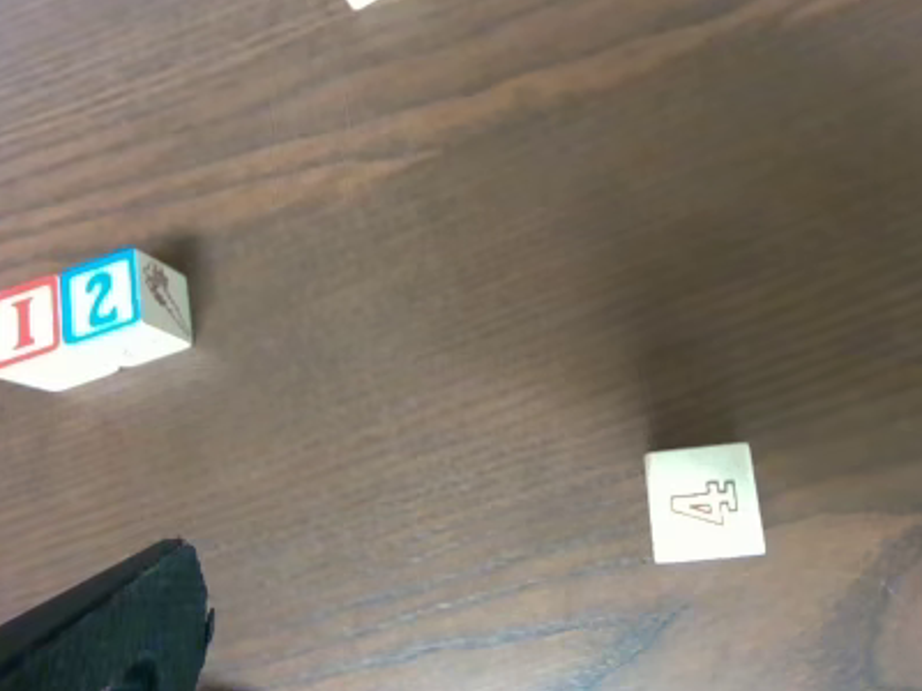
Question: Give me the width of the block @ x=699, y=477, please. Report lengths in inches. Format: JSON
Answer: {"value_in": 1.1}

